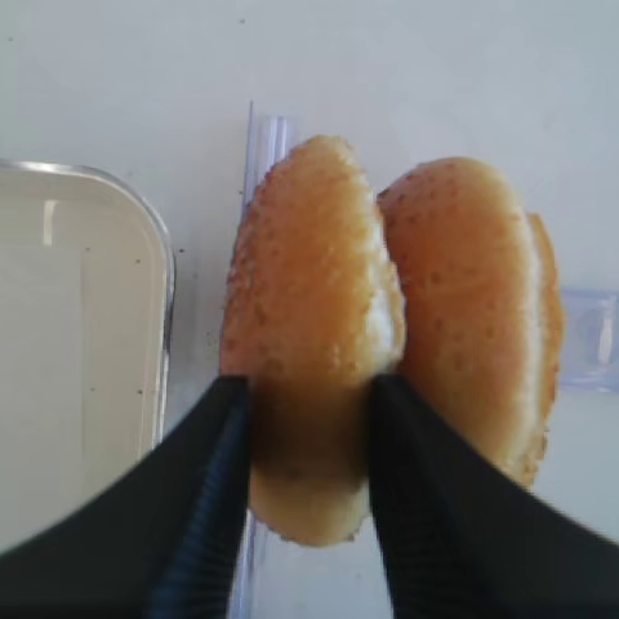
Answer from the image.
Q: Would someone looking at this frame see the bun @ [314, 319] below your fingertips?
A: No.
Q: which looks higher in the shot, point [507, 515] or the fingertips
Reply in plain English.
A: The fingertips are higher in the shot.
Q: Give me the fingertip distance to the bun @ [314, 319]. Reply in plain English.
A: Straight-line range from the fingertips to the bun @ [314, 319]: 1.0 in.
